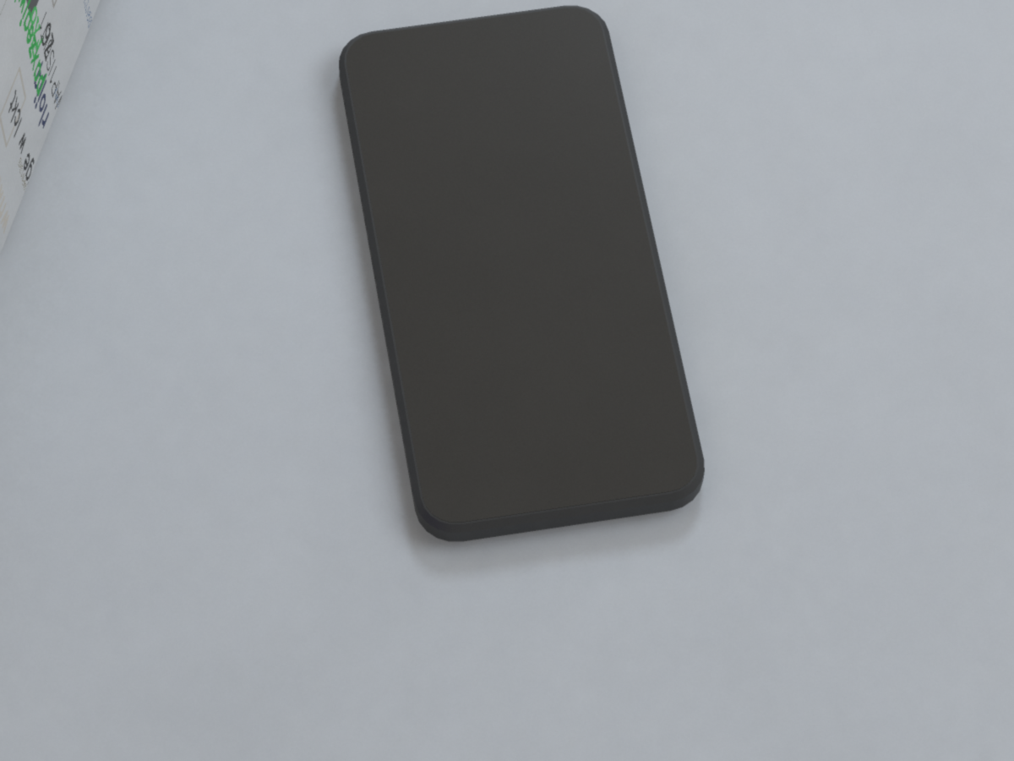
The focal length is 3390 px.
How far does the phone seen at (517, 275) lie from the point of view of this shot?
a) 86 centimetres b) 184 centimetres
a
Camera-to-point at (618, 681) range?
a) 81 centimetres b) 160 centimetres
a
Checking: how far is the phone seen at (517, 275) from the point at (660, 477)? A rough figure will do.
7 centimetres
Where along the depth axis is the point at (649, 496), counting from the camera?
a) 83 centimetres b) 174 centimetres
a
